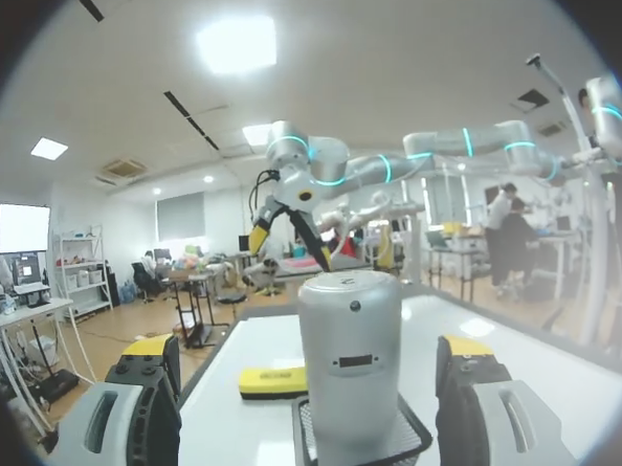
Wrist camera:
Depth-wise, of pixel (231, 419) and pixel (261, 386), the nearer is pixel (231, 419).
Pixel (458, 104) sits 221cm from the camera.
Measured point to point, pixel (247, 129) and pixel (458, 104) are 303cm apart.
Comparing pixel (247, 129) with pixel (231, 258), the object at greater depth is pixel (231, 258).
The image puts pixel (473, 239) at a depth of 344cm.
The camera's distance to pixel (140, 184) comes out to 353cm.
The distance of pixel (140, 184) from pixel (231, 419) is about 494cm.
